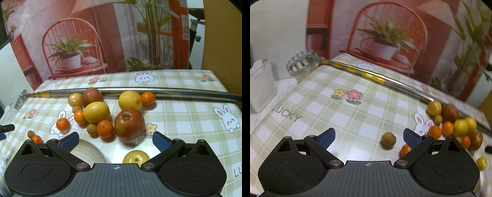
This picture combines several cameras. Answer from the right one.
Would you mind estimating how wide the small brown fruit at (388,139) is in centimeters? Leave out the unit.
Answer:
2.6
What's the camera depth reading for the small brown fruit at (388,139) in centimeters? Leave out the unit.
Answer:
19.2
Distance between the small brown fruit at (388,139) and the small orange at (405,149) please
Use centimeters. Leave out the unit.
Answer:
3.7
